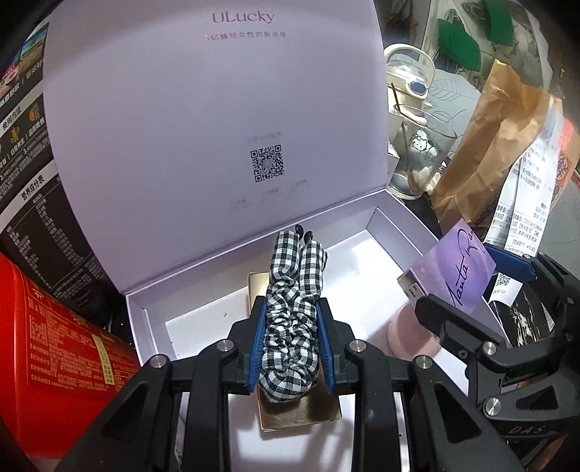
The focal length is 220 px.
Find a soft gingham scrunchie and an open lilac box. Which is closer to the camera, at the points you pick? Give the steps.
Soft gingham scrunchie: pixel (291, 312), depth ≈ 10.5 cm
Open lilac box: pixel (402, 232), depth ≈ 18.1 cm
Comparison: 10.5 < 18.1
Closer: soft gingham scrunchie
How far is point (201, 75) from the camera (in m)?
0.076
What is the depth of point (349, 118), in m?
0.127
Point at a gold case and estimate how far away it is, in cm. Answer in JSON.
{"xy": [297, 410], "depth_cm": 9.5}
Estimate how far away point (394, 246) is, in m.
0.194
